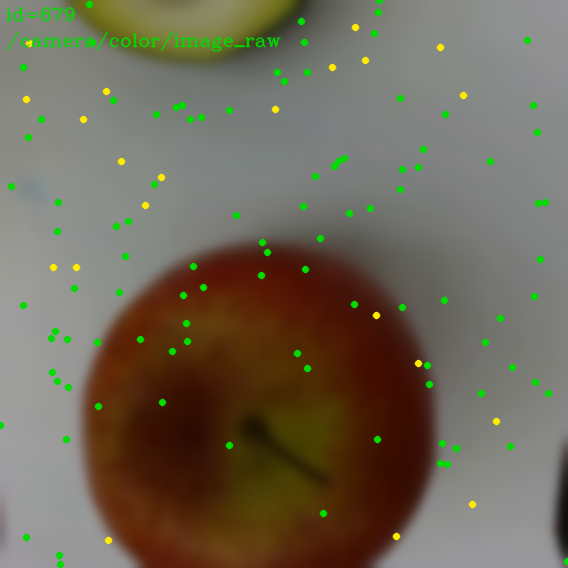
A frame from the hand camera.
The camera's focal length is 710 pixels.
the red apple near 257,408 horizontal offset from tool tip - 0.5cm to the left
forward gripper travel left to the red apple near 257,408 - 2.3cm
